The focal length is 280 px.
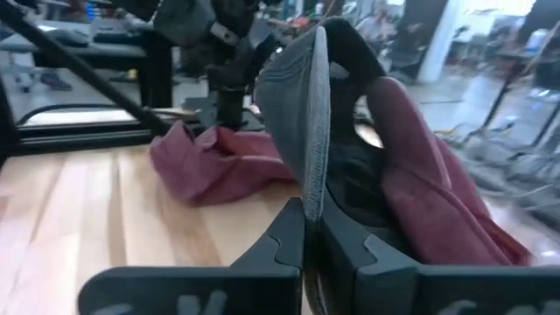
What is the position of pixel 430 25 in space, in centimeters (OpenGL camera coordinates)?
(256.3, 226.9, -480.9)

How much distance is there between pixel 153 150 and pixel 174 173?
0.162 feet

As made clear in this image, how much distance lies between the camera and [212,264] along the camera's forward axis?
0.989 ft

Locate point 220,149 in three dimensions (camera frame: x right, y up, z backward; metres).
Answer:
(-0.107, 0.017, -0.507)

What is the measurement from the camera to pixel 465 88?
4672 mm

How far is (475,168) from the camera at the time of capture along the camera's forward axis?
2.59 metres

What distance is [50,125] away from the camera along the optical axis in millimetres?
486

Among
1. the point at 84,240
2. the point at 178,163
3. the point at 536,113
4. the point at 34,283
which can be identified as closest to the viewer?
the point at 34,283

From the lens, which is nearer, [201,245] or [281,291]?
[281,291]

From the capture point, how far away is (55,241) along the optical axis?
11.77 inches

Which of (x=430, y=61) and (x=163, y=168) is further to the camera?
(x=430, y=61)

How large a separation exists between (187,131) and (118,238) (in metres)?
0.15

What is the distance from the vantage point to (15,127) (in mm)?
422

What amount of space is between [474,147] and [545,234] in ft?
10.20

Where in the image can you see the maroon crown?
[420, 201]

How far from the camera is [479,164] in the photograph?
8.700ft

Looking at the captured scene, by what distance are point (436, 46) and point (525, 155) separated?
2.95m

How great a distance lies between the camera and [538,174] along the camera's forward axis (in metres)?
2.52
